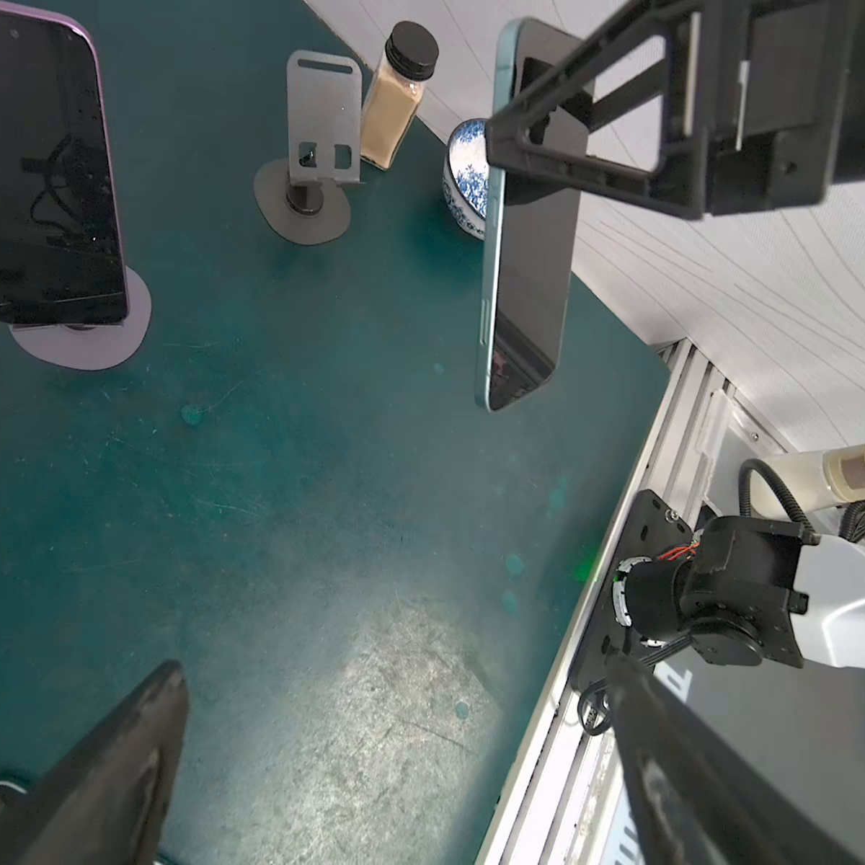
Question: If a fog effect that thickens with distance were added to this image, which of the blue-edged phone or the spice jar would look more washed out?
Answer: the spice jar

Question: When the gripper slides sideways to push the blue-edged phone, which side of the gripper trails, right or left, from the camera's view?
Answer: left

